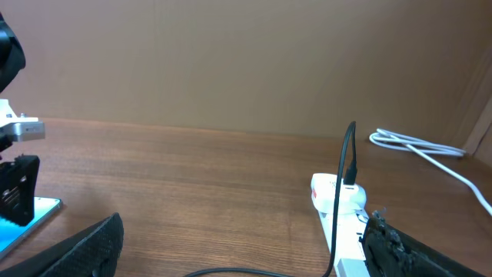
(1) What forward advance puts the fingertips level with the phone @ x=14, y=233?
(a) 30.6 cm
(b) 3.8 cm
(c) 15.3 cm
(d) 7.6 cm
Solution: (c)
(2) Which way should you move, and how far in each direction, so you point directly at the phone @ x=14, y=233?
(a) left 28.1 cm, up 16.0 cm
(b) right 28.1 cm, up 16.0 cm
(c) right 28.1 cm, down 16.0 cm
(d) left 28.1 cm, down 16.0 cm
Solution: (d)
